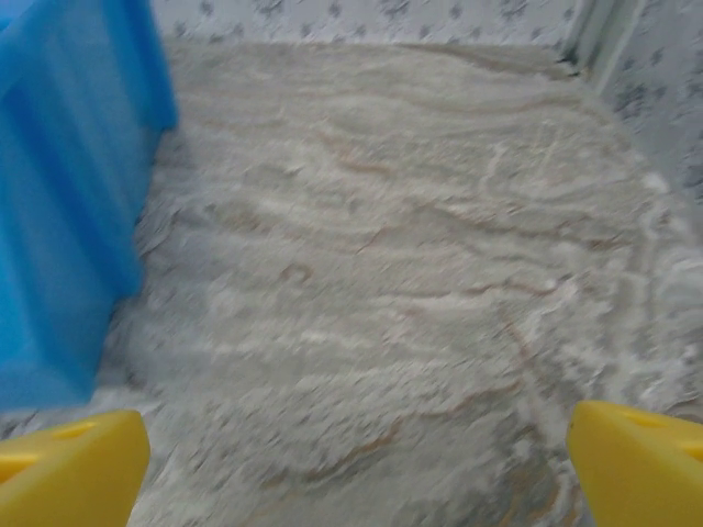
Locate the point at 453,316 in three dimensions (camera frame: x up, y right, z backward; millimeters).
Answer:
(-24, 45, -195)

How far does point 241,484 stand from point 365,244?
12.3 cm

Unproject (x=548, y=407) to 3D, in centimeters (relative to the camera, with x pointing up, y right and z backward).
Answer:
(-5.7, 7.7, -16.8)

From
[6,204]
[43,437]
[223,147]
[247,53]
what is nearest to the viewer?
[43,437]

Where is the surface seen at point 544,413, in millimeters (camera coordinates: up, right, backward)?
(-58, 75, -166)

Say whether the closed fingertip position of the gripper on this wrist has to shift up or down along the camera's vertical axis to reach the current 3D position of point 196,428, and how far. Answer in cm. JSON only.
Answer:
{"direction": "down", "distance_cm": 2.5}

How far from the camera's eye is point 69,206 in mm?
148

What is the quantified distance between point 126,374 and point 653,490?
0.171 m

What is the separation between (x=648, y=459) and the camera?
0.230 ft

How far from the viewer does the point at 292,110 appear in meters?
0.304

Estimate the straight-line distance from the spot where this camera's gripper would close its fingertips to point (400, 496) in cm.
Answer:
6.9

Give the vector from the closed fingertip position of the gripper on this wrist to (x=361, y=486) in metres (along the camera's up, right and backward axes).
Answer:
(-0.041, 0.002, -0.053)

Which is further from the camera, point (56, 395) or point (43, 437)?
point (56, 395)

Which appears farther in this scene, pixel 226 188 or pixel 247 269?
pixel 226 188

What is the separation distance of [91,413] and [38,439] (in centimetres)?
9.4

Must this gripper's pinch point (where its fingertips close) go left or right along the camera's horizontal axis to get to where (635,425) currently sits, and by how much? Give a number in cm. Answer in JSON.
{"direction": "right", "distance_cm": 5.0}

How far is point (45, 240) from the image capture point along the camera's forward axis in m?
0.133

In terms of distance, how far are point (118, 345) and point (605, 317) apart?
8.52 inches

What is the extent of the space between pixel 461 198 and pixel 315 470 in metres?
0.167

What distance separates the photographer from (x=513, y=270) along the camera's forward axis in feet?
0.704

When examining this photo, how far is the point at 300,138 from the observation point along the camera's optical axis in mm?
281

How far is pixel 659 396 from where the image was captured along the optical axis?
173mm

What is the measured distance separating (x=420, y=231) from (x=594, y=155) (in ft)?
0.491

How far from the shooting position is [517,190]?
0.841ft

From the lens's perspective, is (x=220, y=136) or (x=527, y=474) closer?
(x=527, y=474)

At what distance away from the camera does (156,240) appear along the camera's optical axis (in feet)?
0.709

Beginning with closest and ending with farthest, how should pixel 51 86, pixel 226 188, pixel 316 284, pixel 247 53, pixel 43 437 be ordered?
1. pixel 43 437
2. pixel 51 86
3. pixel 316 284
4. pixel 226 188
5. pixel 247 53
